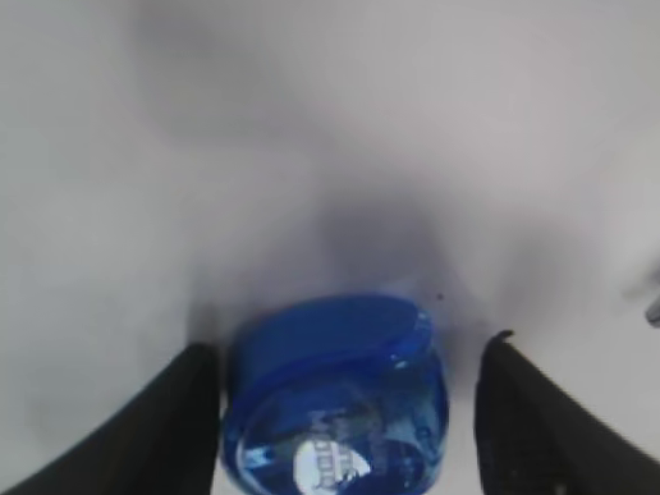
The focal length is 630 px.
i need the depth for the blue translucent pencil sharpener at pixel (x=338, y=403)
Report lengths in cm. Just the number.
10.1

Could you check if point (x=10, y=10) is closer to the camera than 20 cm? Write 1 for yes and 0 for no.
1

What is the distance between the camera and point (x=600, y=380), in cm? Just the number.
12.9

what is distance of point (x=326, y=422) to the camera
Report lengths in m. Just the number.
0.102

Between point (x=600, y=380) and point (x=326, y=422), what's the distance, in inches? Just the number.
2.4

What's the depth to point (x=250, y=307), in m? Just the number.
0.115

